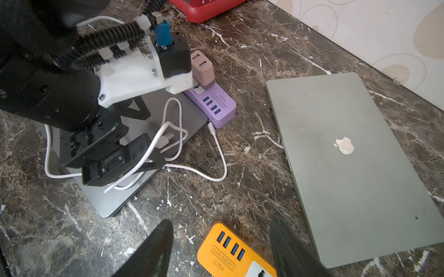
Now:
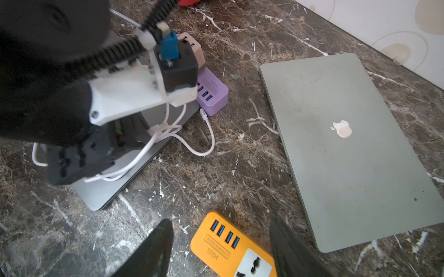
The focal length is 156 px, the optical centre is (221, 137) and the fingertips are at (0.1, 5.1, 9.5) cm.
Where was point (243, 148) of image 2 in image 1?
[249, 160]
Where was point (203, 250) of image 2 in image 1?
[209, 261]
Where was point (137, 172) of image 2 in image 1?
[146, 181]
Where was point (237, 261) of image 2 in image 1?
[242, 273]
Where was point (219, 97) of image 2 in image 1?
[227, 111]
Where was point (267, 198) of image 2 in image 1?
[271, 211]
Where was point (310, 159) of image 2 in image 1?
[313, 174]
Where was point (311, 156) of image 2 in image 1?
[314, 171]
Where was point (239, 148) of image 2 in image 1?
[245, 161]
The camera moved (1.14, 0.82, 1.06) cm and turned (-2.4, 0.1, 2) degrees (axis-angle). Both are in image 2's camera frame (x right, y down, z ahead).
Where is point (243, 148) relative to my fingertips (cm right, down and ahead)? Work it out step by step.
Same point in image 1: (249, 160)
Lens distortion: small
Without the rotation = (249, 160) rotated by (2.4, -0.1, -2) degrees = (249, 152)
Parallax in x = 249 − 243 = 6 px, too small to triangulate
Depth ≈ 26.2 cm
Right of the camera ≈ 3.8 cm
Down from the camera ≈ 1.7 cm
Offset = (right, down, depth) − fingertips = (3.8, 1.7, 26.2) − (0.1, 5.1, 9.5) = (3.7, -3.4, 16.7) cm
Between the fingers? no
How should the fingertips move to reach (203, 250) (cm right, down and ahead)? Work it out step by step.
Same point in image 1: (209, 261)
Lens distortion: small
Without the rotation = (209, 261) rotated by (2.4, -0.1, -2) degrees = (213, 251)
Parallax in x = 213 − 203 = 10 px
Pixels from centre = 213 − 221 = -8 px
Depth = (focal length × move right − pixels from centre × move ahead) ÷ parallax = (156 × 1.14 − (-8) × 1.06) ÷ 10 = (177.84 − (-8.48)) ÷ 10 = 186.32 ÷ 10 = 18.6 cm
Right of the camera ≈ -2.1 cm
Down from the camera ≈ 12.6 cm
Offset = (right, down, depth) − fingertips = (-2.1, 12.6, 18.6) − (0.1, 5.1, 9.5) = (-2.2, 7.5, 9.1) cm
Between the fingers? no
